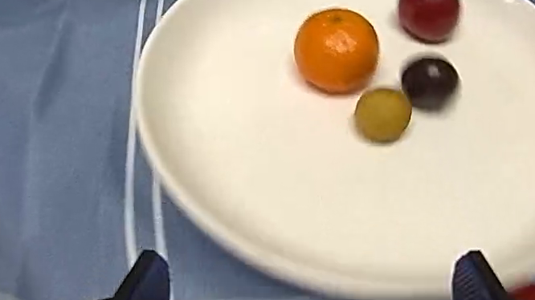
- Which half of a mirrored copy of this photo contains the red fruit at (427, 4), left or right?
A) left
B) right
- A
- Because of the white plate at (512, 174), which side of the frame is the risky lane, right or left?
A) left
B) right
- B
